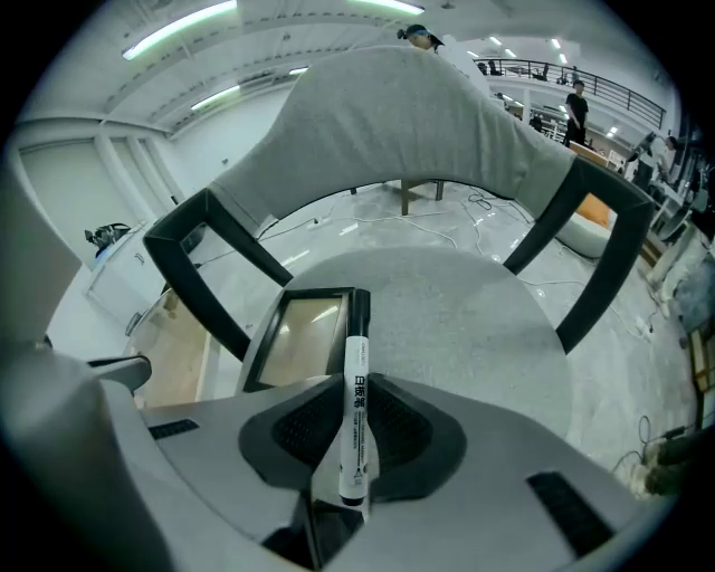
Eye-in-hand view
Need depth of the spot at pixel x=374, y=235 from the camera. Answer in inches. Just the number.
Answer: 42.4
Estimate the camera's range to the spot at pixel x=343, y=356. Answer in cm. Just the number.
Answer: 16.9
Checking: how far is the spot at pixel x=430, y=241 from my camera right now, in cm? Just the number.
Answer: 94.1
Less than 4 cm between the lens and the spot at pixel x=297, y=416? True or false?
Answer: False.
